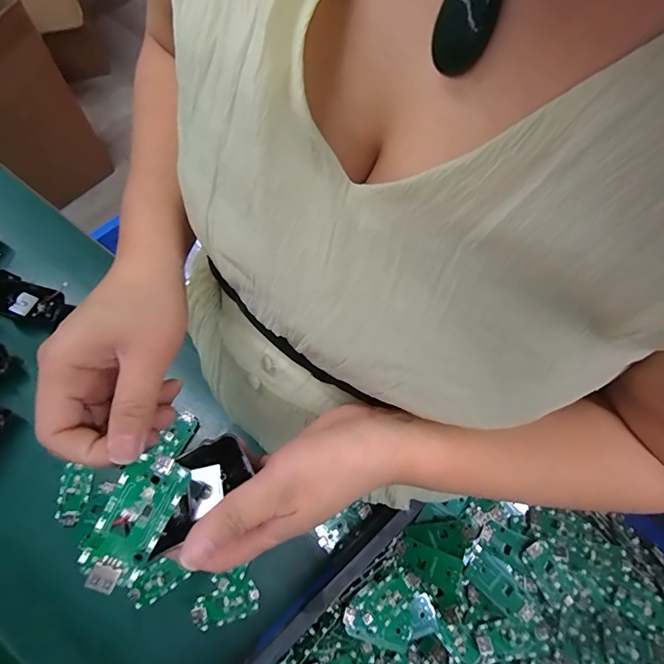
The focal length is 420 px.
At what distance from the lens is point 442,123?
0.449ft

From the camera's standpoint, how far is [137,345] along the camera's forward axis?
206 millimetres

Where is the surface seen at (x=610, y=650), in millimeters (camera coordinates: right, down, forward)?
(250, 286, 375)

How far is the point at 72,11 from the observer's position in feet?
4.640

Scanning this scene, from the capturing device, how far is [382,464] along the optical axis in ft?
0.673

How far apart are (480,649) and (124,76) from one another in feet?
7.122

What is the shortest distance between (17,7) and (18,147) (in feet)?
1.094

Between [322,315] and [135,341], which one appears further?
[135,341]

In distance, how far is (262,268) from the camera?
18.0cm

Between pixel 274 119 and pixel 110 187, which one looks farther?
pixel 110 187

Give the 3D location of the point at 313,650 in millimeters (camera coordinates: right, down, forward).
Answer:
(-16, 287, 378)

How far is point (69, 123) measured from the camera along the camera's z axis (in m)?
1.326

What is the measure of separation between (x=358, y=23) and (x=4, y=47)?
136.8 centimetres

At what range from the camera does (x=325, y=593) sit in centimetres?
35.7

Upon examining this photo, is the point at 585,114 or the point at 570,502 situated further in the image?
the point at 570,502

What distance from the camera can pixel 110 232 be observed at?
2.623ft

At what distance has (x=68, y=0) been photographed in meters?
1.399

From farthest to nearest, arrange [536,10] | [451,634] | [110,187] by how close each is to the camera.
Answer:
1. [110,187]
2. [451,634]
3. [536,10]

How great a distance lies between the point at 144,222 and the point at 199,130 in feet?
0.258

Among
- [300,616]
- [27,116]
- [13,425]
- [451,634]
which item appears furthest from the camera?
[27,116]

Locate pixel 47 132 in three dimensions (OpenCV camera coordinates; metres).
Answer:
(-0.852, -0.596, 1.254)

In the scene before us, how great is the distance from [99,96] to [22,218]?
1335mm

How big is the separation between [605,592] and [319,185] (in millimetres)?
480
